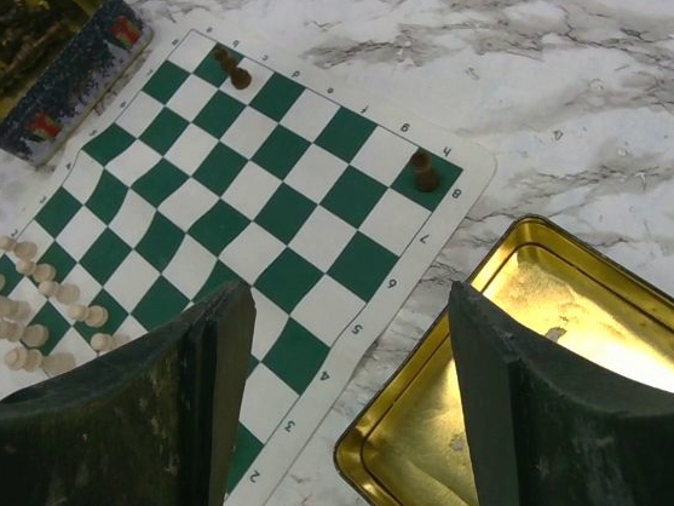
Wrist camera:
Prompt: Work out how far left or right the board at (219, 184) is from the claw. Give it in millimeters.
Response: left: 109 millimeters

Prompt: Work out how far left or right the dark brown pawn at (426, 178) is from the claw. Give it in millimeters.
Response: right: 44 millimeters

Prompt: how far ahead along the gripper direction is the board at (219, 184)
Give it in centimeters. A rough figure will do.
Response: 21 centimeters

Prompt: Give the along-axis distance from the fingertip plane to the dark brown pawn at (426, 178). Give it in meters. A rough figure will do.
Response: 0.16 meters

